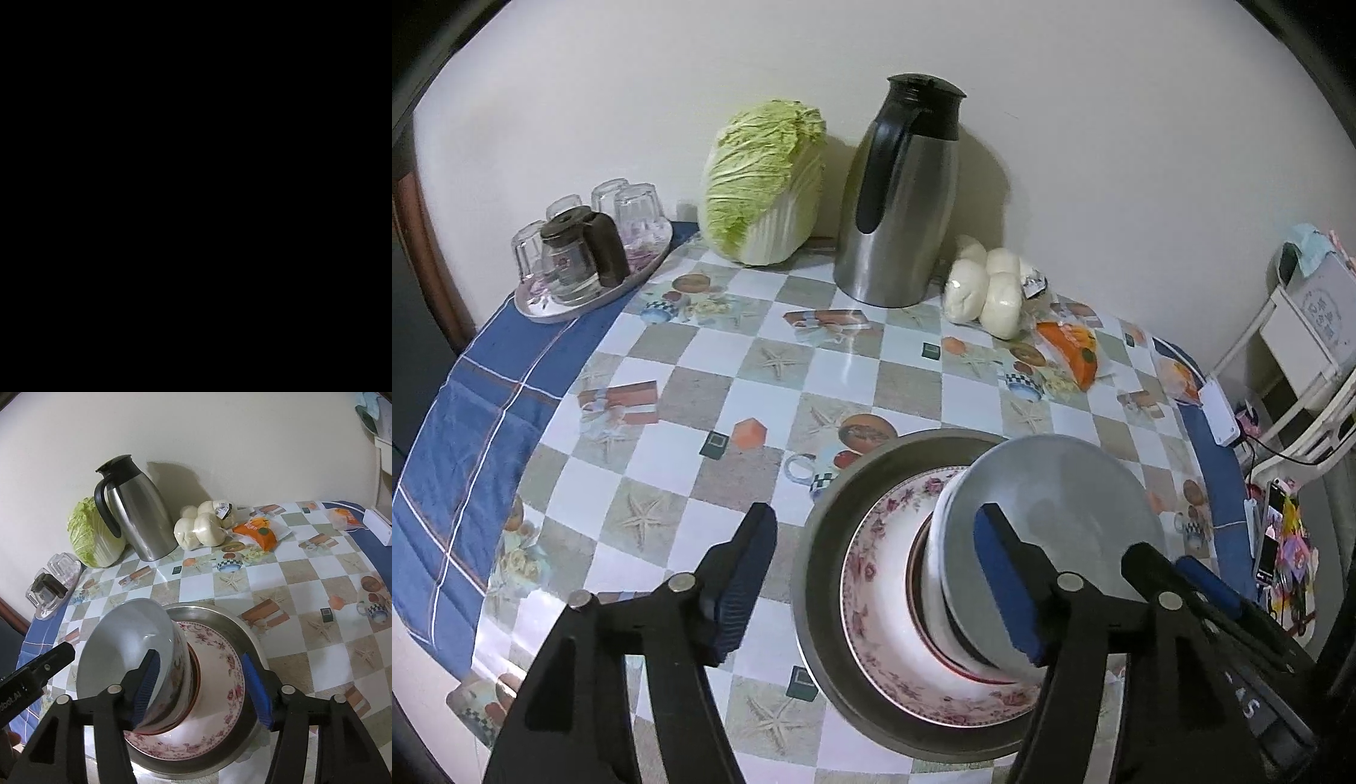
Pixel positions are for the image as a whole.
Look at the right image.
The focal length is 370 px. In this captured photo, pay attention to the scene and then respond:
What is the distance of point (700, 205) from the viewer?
34.6 cm

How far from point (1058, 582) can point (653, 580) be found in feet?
0.86

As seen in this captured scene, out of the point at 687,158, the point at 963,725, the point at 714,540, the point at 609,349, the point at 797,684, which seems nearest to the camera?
the point at 963,725

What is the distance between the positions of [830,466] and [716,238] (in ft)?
0.98

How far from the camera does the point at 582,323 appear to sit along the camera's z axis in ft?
1.10

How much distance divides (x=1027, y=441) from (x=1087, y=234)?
47.0 centimetres

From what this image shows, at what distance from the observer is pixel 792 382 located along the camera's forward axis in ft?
1.12

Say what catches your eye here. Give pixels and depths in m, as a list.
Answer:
- orange packet (1073,350): 0.405 m
- floral plate (874,580): 0.219 m
- metal pan (826,543): 0.209 m
- grey-white bowl (1055,507): 0.163 m
- napa cabbage (766,181): 0.321 m
- steel thermos jug (904,194): 0.328 m

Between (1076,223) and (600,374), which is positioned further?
(1076,223)

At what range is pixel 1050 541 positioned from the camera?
157 millimetres

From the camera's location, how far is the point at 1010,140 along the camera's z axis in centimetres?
35.9

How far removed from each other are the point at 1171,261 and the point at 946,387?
1.593 ft

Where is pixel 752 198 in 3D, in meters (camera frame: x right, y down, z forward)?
(-0.129, -0.231, 0.332)

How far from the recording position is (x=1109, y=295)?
1.678 feet

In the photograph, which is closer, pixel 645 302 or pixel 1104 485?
pixel 1104 485

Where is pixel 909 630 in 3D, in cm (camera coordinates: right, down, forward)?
(2.3, 13.6, 20.4)

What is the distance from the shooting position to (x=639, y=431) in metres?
0.28

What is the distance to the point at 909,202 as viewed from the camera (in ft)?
1.10
